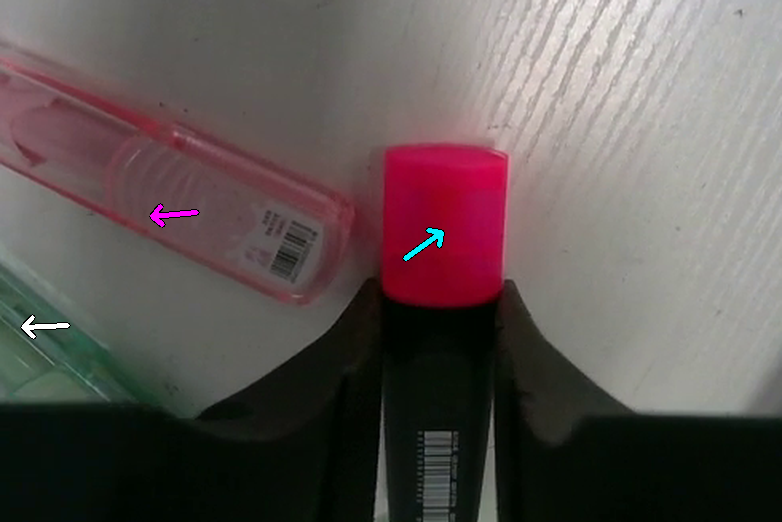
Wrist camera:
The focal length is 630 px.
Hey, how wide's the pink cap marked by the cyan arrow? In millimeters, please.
Maybe 26mm.

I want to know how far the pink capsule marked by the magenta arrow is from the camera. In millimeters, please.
The pink capsule marked by the magenta arrow sits about 127mm away.

